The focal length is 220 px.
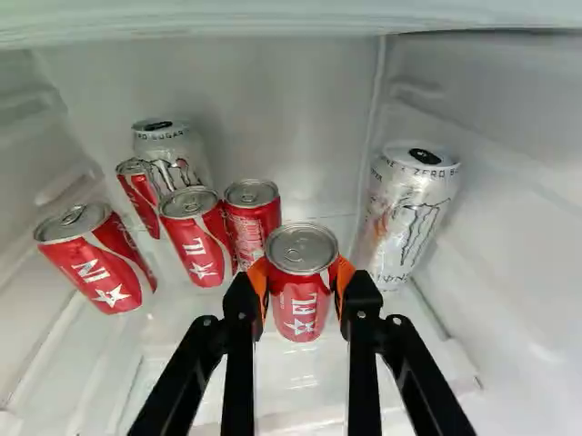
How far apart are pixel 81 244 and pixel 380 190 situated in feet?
0.792

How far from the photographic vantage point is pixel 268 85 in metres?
0.264

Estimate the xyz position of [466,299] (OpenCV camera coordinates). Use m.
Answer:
(0.144, 0.063, 0.186)

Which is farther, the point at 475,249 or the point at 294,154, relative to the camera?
the point at 294,154

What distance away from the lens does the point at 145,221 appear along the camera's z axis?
0.943ft

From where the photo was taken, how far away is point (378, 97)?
11.19 inches

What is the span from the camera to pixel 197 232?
0.194 metres

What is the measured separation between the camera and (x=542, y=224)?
0.411 feet

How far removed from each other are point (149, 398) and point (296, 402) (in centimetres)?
12.9

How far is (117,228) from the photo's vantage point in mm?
193

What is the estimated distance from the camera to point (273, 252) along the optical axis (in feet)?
0.424

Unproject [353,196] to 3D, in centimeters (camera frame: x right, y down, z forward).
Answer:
(9.3, -5.3, 37.7)

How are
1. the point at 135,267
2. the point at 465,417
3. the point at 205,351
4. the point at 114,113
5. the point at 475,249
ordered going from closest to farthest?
the point at 465,417, the point at 205,351, the point at 475,249, the point at 135,267, the point at 114,113

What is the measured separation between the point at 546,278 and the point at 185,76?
14.37 inches

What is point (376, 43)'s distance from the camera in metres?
0.256

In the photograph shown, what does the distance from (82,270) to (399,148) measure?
0.279 meters

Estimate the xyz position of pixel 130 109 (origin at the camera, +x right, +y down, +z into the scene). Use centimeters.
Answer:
(-20.1, -14.0, 25.4)

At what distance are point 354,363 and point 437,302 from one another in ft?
0.549

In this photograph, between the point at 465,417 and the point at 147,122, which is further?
the point at 147,122

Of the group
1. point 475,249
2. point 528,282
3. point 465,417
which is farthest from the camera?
point 475,249

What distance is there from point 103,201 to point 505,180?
429 mm

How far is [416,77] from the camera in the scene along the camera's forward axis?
22.1 centimetres

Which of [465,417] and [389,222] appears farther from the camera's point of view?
[389,222]
